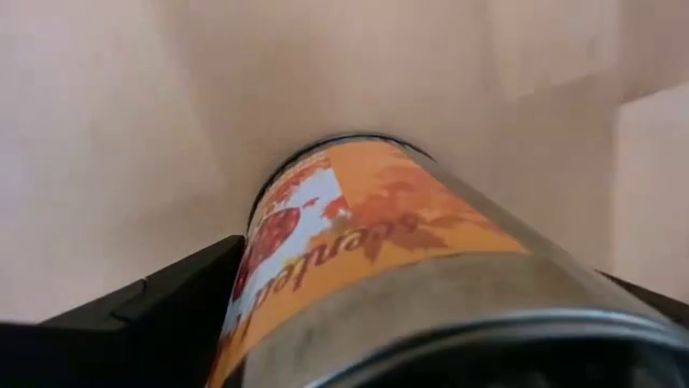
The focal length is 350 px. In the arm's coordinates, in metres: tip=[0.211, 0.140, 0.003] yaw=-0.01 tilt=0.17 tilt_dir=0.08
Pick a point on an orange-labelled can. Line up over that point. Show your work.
Orange-labelled can: at (366, 248)
Where the gripper would land: (360, 220)
Gap right in the image ~ -0.013 m
Gap up in the image ~ 0.024 m, after correcting for the viewing angle (in raw pixels, the point is below the landing spot)
Image right, in the arm's axes = (cos(yaw), sin(yaw)) = (cos(-0.01), sin(-0.01)) = (1.000, -0.010)
Image up, in the arm's axes = (-sin(yaw), cos(yaw)) = (0.010, 1.000)
Move = gap right * image right + gap up * image up = -0.013 * (1.000, -0.010) + 0.024 * (0.010, 1.000) = (-0.013, 0.024) m
Target = tip + move = (0.211, 0.140) + (-0.013, 0.024) = (0.198, 0.164) m
Distance to move = sqrt((-0.013)**2 + 0.024**2) = 0.027 m
Lined up before the move (within 0.02 m)? 0.027 >= 0.02, so no
